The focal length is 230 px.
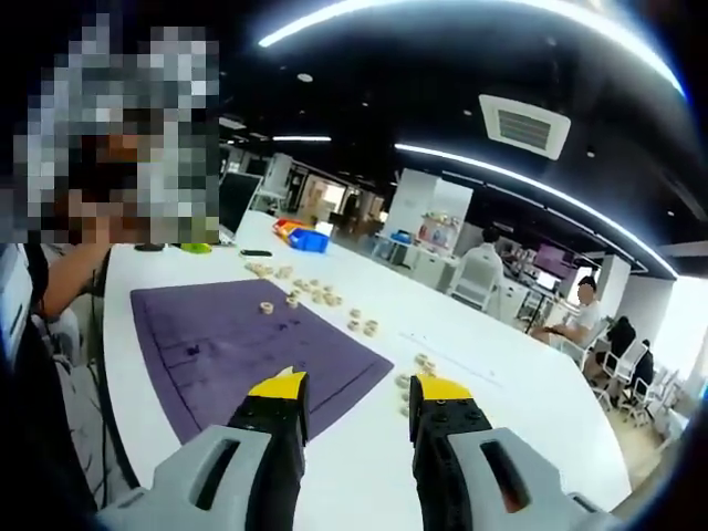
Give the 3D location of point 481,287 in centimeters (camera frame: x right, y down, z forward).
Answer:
(143.9, 23.8, 248.5)

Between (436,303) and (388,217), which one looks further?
(388,217)

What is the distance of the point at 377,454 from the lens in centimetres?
20.7

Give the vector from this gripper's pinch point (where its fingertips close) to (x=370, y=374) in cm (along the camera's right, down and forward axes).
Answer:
(0.5, 12.3, 23.0)

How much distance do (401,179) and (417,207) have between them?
0.79 meters

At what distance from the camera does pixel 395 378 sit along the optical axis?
0.37 metres

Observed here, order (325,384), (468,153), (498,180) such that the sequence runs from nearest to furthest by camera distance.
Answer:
(325,384)
(468,153)
(498,180)

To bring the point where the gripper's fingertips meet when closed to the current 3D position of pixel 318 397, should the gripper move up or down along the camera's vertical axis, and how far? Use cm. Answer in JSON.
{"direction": "down", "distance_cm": 12.0}

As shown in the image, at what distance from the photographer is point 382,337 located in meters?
0.49

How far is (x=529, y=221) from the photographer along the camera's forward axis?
4480mm

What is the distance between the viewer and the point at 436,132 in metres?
2.94

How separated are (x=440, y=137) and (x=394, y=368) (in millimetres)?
3661

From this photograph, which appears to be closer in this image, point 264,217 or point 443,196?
point 264,217

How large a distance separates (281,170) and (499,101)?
15.433 ft

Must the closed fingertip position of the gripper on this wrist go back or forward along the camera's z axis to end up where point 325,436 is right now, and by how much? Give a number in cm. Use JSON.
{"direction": "forward", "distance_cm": 8.8}

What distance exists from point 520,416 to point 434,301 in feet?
2.03

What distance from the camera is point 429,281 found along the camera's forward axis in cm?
322.7

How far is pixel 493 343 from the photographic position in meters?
0.65

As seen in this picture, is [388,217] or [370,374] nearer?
[370,374]

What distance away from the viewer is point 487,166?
330.3 centimetres

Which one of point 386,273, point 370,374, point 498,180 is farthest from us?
point 498,180

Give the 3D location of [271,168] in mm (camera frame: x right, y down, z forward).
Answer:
(-2058, -2290, 4814)

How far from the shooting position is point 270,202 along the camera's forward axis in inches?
189.53

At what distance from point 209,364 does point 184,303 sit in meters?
0.17

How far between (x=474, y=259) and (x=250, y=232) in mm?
2398

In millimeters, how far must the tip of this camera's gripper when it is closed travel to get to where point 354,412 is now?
199

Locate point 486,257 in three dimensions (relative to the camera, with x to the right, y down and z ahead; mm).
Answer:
(1488, -115, 2465)
